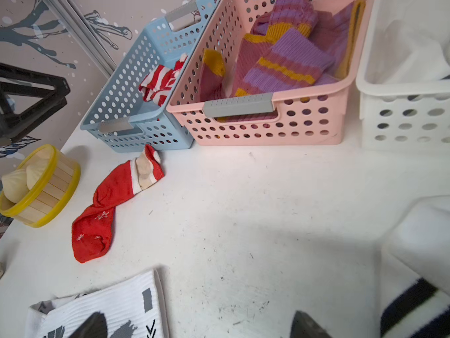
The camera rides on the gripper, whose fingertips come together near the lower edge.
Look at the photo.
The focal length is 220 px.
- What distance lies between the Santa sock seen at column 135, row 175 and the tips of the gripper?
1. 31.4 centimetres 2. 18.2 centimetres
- 1
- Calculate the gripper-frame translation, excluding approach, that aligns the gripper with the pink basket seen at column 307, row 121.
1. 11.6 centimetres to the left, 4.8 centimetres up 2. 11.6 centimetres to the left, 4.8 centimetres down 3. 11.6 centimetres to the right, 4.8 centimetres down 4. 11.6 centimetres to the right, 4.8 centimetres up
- 4
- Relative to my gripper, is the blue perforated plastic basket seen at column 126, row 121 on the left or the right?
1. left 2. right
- 1
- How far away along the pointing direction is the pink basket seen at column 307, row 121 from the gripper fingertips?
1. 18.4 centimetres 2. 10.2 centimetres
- 1
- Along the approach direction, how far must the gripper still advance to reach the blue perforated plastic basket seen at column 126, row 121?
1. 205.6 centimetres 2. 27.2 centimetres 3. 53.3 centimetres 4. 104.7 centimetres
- 2
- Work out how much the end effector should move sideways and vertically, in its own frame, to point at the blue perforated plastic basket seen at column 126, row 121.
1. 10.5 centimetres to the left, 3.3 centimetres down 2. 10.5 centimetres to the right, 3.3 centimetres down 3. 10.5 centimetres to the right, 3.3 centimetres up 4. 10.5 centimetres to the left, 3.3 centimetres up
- 4
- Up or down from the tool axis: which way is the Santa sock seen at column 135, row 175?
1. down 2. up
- 1
